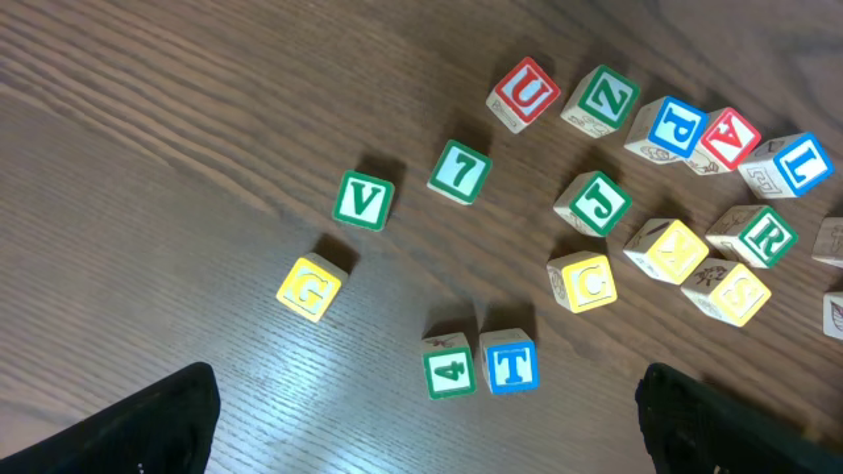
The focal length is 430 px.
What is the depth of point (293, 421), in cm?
29.4
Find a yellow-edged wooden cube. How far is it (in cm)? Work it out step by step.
Position in the image: (665, 249)
Edge pixels: (643, 228), (690, 272)
Span in pixels = √((690 - 643)² + (272 - 228)²) = 64 px
Actual span ≈ 3.9 cm
Distance = focal length · actual span / span in pixels = 430 · 3.9 / 64 = 26.2 cm
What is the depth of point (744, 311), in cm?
26.7
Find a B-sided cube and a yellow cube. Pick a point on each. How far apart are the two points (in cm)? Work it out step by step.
B-sided cube: pixel (593, 204), depth ≈ 26.0 cm
Yellow cube: pixel (314, 281), depth ≈ 25.8 cm
Difference in the image plane ≈ 17.5 cm
Depth difference = 26.0 - 25.8 = 0.2 cm
Total distance = √(difference in the image plane² + depth difference²) = √(17.5² + 0.2²) = 17.5 cm
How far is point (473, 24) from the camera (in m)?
0.282
